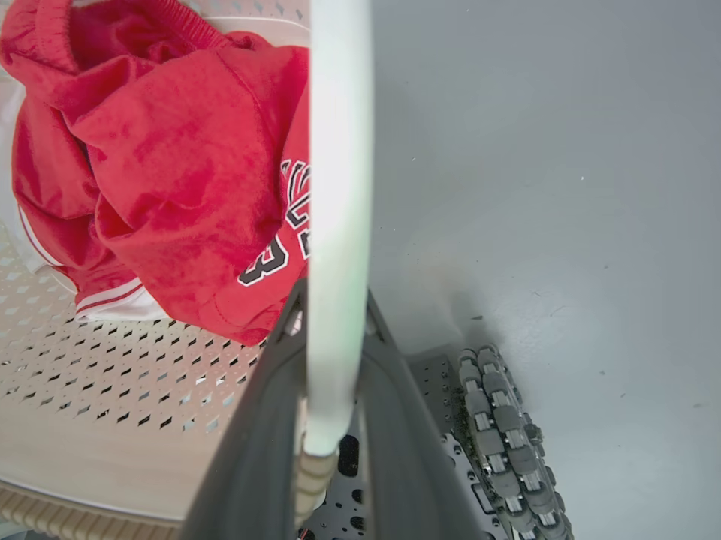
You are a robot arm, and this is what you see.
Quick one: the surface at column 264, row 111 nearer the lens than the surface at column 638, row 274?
yes

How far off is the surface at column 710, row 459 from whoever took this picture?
0.464 m

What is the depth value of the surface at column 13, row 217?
0.229 m

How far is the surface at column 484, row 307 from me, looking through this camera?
0.458 m

